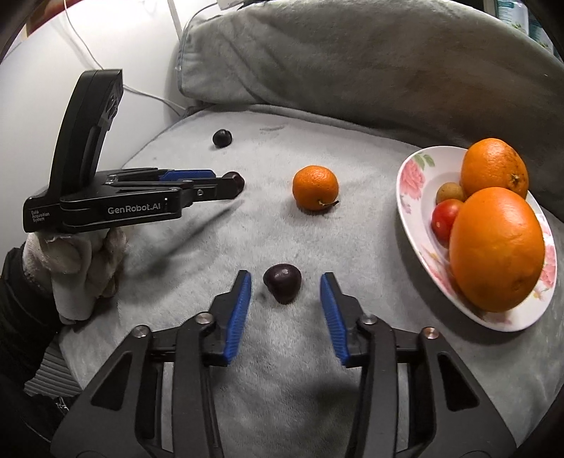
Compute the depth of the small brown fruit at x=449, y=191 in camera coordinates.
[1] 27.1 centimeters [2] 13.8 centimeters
2
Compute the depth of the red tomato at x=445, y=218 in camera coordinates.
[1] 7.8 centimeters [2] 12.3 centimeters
2
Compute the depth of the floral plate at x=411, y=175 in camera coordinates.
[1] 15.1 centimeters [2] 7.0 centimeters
1
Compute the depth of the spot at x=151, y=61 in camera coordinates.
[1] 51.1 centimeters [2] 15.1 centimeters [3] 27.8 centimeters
3
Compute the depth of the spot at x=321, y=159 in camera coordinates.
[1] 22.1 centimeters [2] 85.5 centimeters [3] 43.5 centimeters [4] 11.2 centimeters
1
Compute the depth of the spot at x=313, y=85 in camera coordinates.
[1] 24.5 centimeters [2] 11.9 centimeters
1
